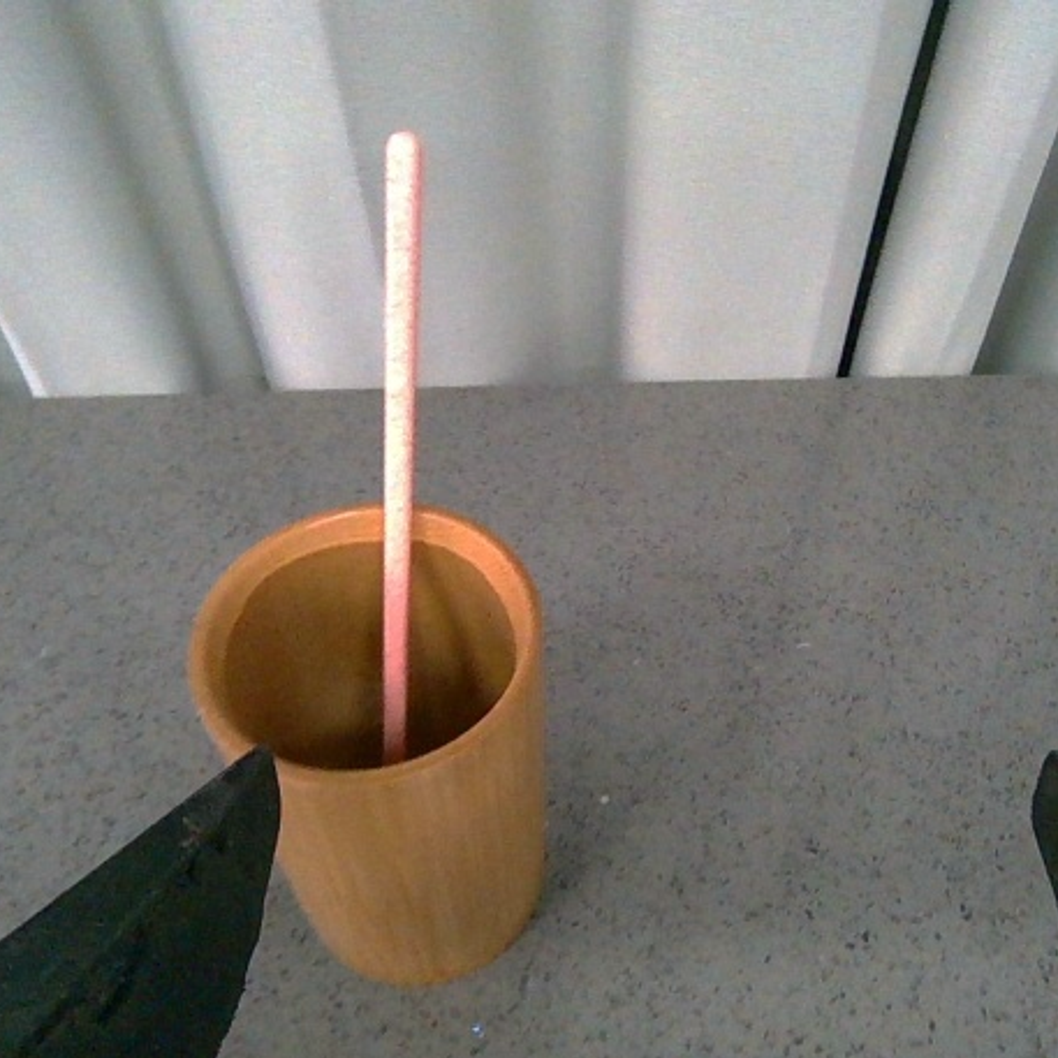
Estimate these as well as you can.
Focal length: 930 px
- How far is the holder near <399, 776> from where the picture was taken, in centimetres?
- 18.5 centimetres
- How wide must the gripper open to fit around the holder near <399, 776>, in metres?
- 0.073 metres
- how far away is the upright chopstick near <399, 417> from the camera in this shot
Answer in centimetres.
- 22.3 centimetres
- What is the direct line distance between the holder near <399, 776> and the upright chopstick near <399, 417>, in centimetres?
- 8.7 centimetres
